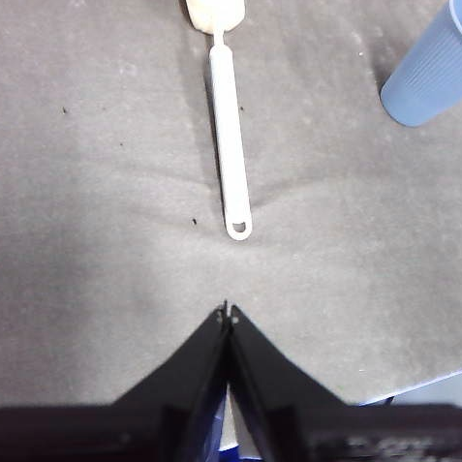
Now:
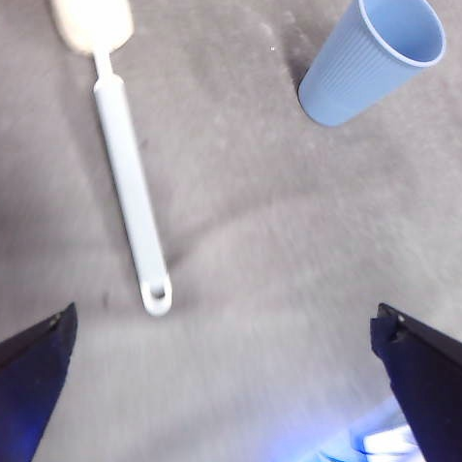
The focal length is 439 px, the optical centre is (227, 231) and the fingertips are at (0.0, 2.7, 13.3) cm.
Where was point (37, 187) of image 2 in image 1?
[152, 124]
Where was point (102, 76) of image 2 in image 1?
[216, 44]
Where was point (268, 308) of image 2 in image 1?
[334, 263]
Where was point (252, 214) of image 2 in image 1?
[328, 183]
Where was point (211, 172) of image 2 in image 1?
[295, 142]
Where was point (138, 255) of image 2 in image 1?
[227, 190]
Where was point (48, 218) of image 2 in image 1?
[157, 149]
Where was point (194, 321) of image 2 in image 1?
[267, 256]
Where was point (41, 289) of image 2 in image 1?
[145, 200]
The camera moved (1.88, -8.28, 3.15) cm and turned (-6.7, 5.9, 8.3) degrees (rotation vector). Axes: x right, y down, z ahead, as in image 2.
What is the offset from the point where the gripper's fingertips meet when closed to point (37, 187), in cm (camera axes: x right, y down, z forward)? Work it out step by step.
Match in image 1: (152, 124)
Lens distortion: small
With the camera's turn undone = (152, 124) rotated by (6.7, -5.9, -8.3) degrees = (81, 81)
Disparity in y = 81 − 187 = -106 px
Pixels from centre = 81 − 231 = -150 px
Depth = (focal length × move down − pixels from centre × move ahead) / disparity = (439 × (-8.28) − (-150) × 3.15) / (-106) = (-3634.92 − (-472.5)) / (-106) = -3162.42 / (-106) = 29.8 cm
Right of the camera = (x − centre x) × depth / focal length = (37 − 227) × 29.8 / 439 = -12.9 cm
Down from the camera = (y − centre y) × depth / focal length = (187 − 231) × 29.8 / 439 = -3.0 cm
From the fingertips = (right, down, depth) − fingertips = (-12.9, -3.0, 29.8) − (0.0, 2.7, 13.3) = (-12.9, -5.7, 16.5) cm
Would closing now pinch that exact spot? no
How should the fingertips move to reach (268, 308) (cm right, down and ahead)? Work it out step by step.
Match in image 1: (334, 263)
Lens distortion: small
With the camera's turn undone = (334, 263) rotated by (6.7, -5.9, -8.3) degrees = (287, 199)
Disparity in y = 199 − 308 = -109 px
Pixels from centre = 199 − 231 = -32 px
Depth = (focal length × move down − pixels from centre × move ahead) / disparity = (439 × (-8.28) − (-32) × 3.15) / (-109) = (-3634.92 − (-100.8)) / (-109) = -3534.12 / (-109) = 32.4 cm
Right of the camera = (x − centre x) × depth / focal length = (268 − 227) × 32.4 / 439 = 3.0 cm
Down from the camera = (y − centre y) × depth / focal length = (308 − 231) × 32.4 / 439 = 5.7 cm
From the fingertips = (right, down, depth) − fingertips = (3.0, 5.7, 32.4) − (0.0, 2.7, 13.3) = (3.0, 3.0, 19.1) cm
Would closing now pinch that exact spot? no
